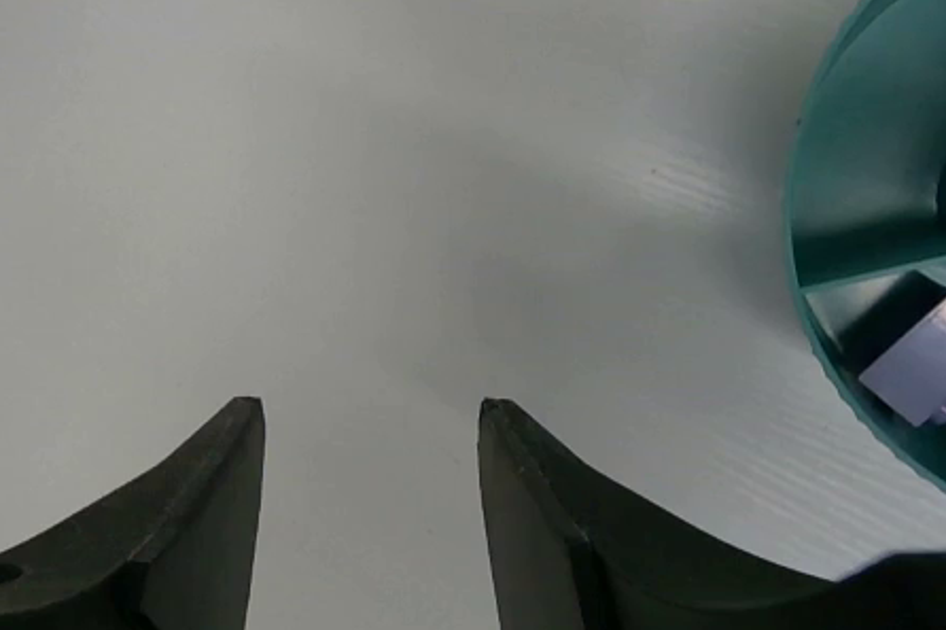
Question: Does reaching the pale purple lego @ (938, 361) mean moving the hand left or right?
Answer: Going by the photo, right.

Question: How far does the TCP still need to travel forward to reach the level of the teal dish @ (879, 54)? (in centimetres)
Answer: Still 12.4 centimeters.

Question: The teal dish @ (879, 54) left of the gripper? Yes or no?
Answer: No.

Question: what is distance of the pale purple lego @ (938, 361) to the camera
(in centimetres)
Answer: About 21.0 centimeters.

